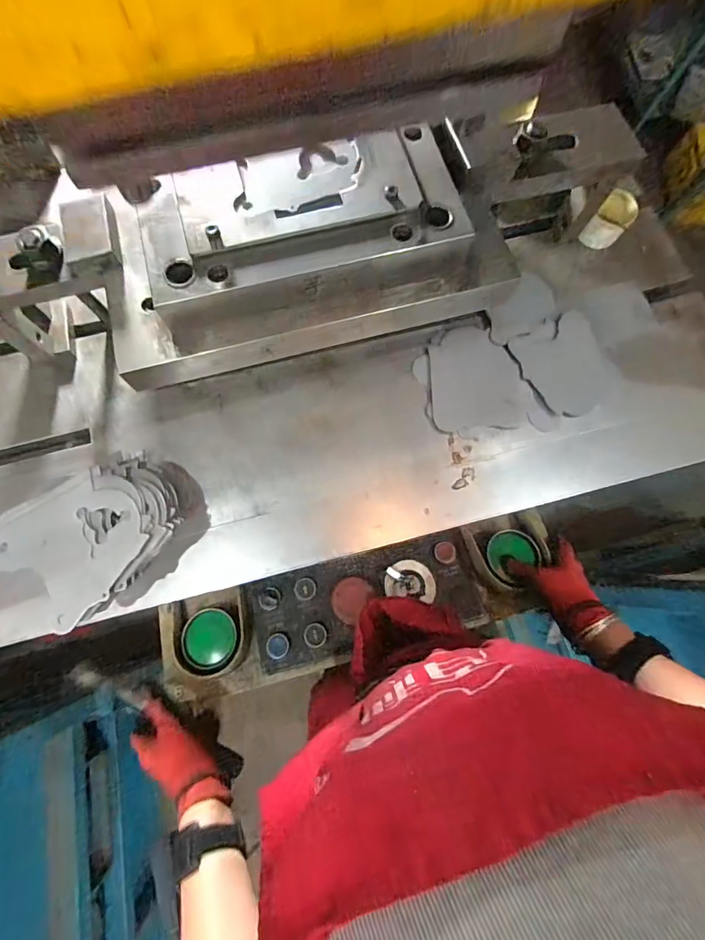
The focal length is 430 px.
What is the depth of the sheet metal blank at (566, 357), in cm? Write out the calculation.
Endpoints: (540, 324), (585, 415)
Physical size ≈ 14.2 cm
Apparent size = √((585 - 540)² + (415 - 324)²) = 102 px
Distance = focal length · physical size / apparent size = 430 · 14.2 / 102 = 59.9 cm
